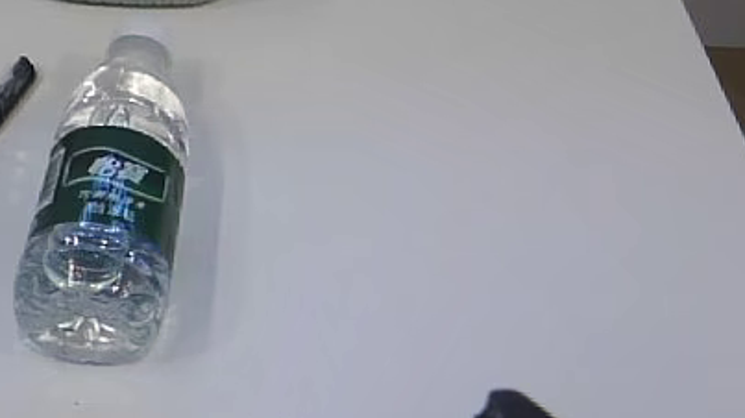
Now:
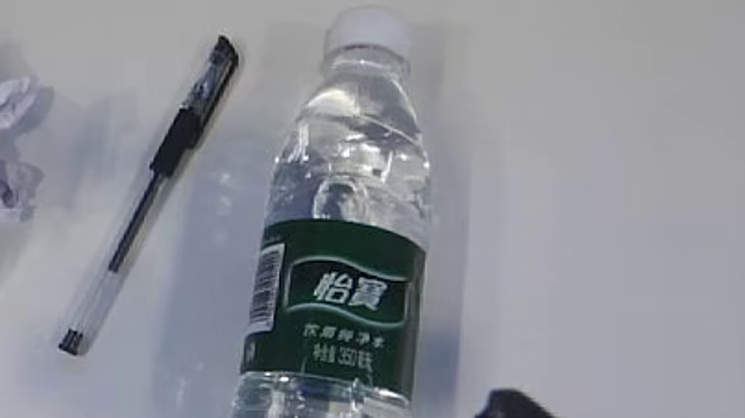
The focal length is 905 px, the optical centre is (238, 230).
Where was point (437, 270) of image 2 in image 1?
[195, 218]
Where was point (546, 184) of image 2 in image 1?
[282, 156]
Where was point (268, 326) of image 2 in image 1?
[50, 201]
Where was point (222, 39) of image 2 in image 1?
[23, 58]
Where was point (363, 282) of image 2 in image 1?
[128, 164]
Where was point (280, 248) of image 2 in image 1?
[61, 152]
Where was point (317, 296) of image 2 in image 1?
[90, 172]
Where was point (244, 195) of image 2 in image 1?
[37, 166]
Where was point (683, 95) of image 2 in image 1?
[378, 102]
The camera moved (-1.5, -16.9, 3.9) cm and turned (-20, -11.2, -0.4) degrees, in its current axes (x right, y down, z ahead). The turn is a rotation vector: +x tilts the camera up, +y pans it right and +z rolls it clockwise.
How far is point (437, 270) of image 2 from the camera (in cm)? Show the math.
Match in image 1: (195, 218)
Lens distortion: small
With the camera's turn undone = (195, 218) rotated by (20, 11.2, 0.4) degrees = (379, -116)
Parallax in y = -116 − 270 = -386 px
Pixels from centre = -116 − 230 = -346 px
Depth = (focal length × move down − pixels from centre × move ahead) ÷ parallax = (905 × (-16.9) − (-346) × 3.9) ÷ (-386) = (-15294.5 − (-1349.4)) ÷ (-386) = -13945.1 ÷ (-386) = 36.1 cm
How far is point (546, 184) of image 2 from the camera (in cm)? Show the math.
Match in image 1: (282, 156)
Lens distortion: small
With the camera's turn undone = (282, 156) rotated by (20, 11.2, 0.4) degrees = (481, -194)
Parallax in y = -194 − 184 = -378 px
Pixels from centre = -194 − 230 = -424 px
Depth = (focal length × move down − pixels from centre × move ahead) ÷ parallax = (905 × (-16.9) − (-424) × 3.9) ÷ (-378) = (-15294.5 − (-1653.6)) ÷ (-378) = -13640.9 ÷ (-378) = 36.1 cm
